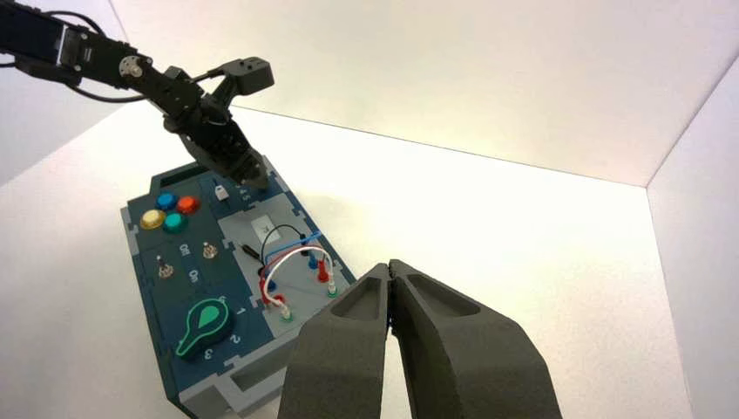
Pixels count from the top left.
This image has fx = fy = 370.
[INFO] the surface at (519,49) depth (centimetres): 55.7
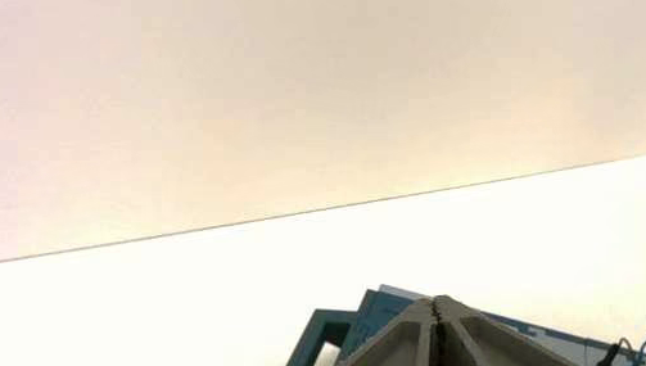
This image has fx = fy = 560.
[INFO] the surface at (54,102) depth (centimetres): 57.5
